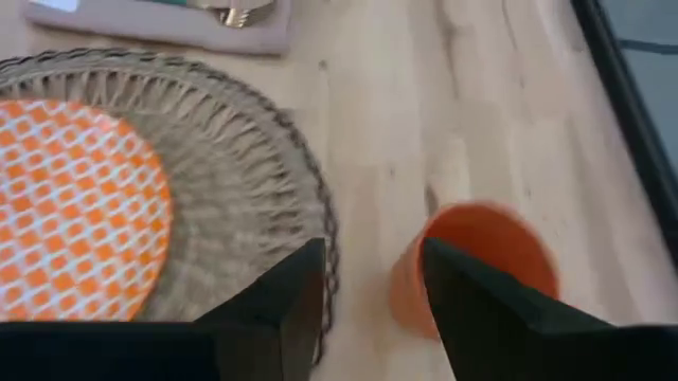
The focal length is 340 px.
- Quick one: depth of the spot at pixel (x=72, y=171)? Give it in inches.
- Maybe 9.8 in.
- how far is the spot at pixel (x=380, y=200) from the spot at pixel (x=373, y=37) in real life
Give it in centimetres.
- About 19.2 cm apart.
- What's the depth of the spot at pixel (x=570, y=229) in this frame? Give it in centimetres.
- That's 31.1 cm.
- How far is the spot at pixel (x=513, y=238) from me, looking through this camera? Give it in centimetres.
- Looks like 20.0 cm.
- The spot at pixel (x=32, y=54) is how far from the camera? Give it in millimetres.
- 305 mm or so.
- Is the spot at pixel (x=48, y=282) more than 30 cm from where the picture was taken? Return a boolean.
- false
